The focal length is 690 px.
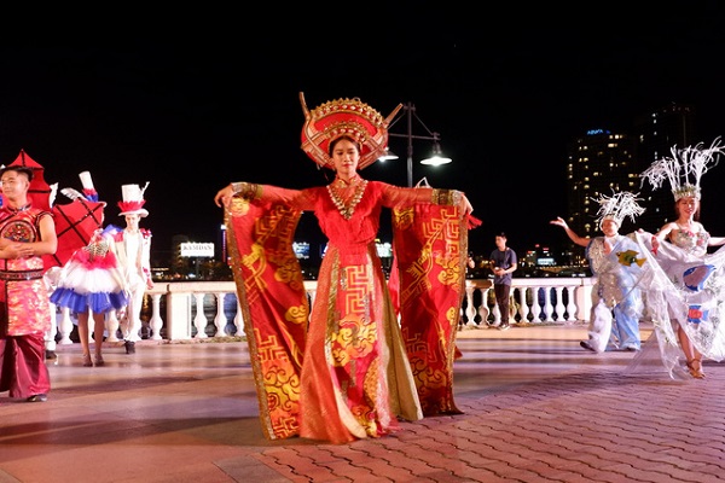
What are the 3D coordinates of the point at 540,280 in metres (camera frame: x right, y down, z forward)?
(3.57, 0.79, 13.83)

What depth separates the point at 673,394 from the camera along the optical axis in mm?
5754

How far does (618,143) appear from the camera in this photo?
222 ft

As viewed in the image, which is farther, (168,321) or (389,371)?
(168,321)

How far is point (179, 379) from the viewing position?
6.86 meters

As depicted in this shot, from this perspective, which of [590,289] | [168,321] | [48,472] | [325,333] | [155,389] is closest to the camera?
[48,472]

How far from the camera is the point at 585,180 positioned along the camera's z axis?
72.7 metres

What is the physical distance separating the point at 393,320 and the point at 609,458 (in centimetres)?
161

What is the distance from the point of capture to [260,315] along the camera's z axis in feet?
14.8

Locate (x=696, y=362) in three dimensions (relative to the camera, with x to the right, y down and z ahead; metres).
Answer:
(3.26, 1.18, 6.73)

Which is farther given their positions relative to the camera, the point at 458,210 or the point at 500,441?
the point at 458,210

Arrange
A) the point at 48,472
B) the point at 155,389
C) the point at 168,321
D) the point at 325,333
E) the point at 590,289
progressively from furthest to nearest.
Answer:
1. the point at 590,289
2. the point at 168,321
3. the point at 155,389
4. the point at 325,333
5. the point at 48,472

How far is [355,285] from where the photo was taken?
4461 millimetres

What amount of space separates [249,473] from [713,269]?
5.54m

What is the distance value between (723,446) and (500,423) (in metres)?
1.32

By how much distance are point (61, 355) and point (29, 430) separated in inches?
193

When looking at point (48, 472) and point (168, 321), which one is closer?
point (48, 472)

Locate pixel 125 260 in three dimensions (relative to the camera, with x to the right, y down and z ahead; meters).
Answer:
(-3.05, 0.24, 8.88)

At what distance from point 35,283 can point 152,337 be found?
18.4ft

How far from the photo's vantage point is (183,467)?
362cm

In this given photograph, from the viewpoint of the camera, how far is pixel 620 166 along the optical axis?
6644 centimetres

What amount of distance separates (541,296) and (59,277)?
4638 cm

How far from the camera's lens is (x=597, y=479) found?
3.29m
